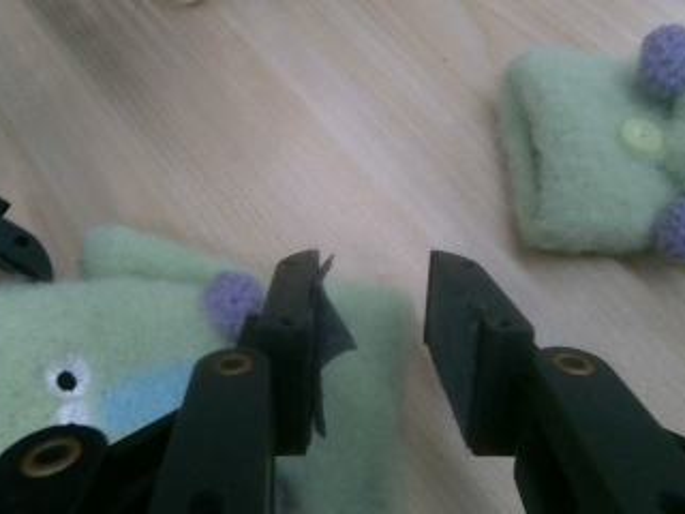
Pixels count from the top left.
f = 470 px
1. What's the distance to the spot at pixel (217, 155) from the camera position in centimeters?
14.6 centimetres
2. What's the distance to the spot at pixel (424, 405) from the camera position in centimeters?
11.9 centimetres
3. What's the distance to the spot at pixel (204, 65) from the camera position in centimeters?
15.8 centimetres
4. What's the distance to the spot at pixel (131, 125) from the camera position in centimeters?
15.2 centimetres
